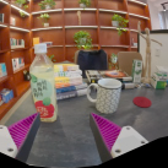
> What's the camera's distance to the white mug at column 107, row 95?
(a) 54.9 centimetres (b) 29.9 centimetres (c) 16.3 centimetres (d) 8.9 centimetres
b
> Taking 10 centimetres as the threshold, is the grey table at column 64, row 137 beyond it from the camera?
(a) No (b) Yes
b
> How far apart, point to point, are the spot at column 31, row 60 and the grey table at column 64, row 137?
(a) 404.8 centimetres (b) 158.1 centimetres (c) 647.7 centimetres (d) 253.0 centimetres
d
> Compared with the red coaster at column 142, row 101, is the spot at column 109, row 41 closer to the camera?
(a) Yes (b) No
b
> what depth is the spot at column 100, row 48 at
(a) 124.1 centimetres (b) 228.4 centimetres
b
